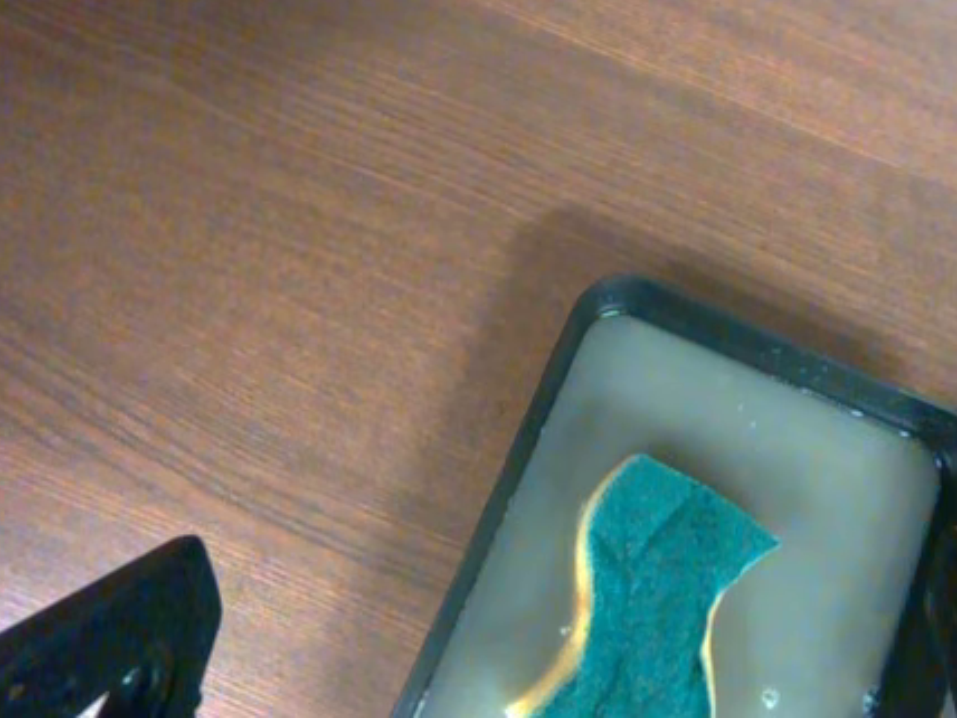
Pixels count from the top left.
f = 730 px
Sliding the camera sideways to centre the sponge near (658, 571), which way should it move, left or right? right
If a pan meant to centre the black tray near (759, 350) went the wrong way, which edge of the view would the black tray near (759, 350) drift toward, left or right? right
